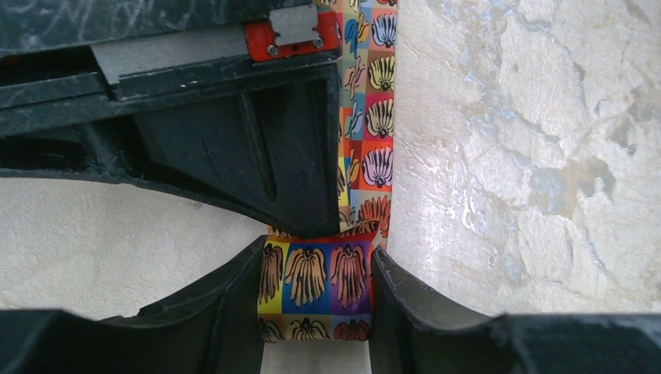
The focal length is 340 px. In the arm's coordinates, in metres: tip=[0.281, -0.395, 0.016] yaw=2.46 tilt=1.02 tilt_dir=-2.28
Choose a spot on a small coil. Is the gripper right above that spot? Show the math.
Small coil: pixel (316, 288)
Going straight down, the gripper lands at: (318, 243)
Error right in the image ≈ 0.000 m
Error up in the image ≈ -0.016 m
Image right, in the arm's axes = (cos(yaw), sin(yaw)) = (cos(2.46), sin(2.46)) = (-0.777, 0.630)
Image up, in the arm's axes = (-sin(yaw), cos(yaw)) = (-0.630, -0.777)
Move = error right × image right + error up × image up = 0.000 × (-0.777, 0.630) + (-0.016) × (-0.630, -0.777) = (0.010, 0.012) m
Goal = tip + move = (0.281, -0.395) + (0.010, 0.012) = (0.291, -0.383) m
Length of the move = √(0.010² + 0.012²) = 0.016 m
Lined up (within 0.02 m)? 0.016 < 0.02, so yes
